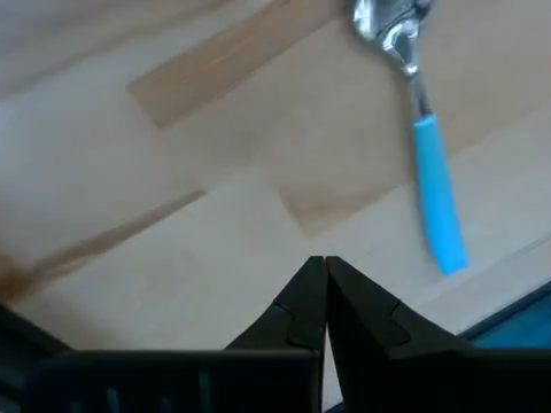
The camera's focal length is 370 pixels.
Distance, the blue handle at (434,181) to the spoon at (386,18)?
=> 0.072 meters
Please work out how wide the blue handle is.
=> 0.014 meters
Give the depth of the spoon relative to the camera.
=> 0.121 meters
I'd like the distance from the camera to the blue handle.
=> 0.162 meters
